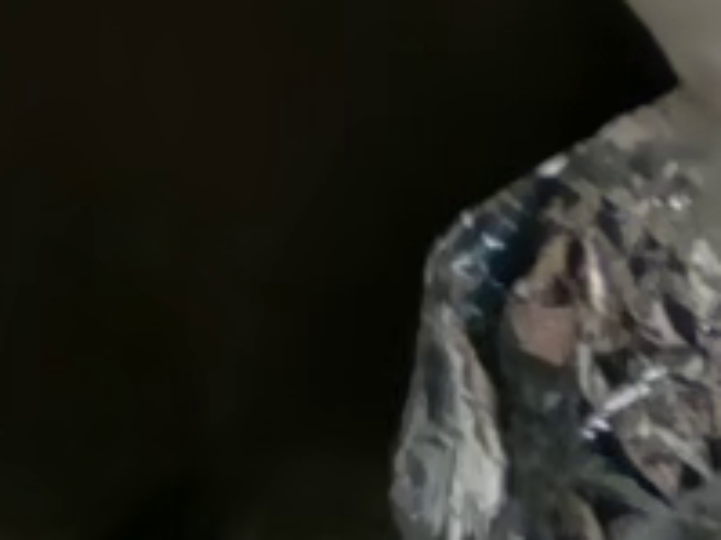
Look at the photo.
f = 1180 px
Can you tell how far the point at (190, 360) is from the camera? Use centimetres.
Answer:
10.4cm.
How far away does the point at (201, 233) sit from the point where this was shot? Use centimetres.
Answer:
10.2cm.
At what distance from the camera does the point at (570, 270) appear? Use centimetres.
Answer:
8.3cm.
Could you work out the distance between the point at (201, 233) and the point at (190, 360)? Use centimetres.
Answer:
1.1cm.
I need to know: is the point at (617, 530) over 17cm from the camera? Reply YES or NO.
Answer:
NO.
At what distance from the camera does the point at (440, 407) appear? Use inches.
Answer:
3.4in.
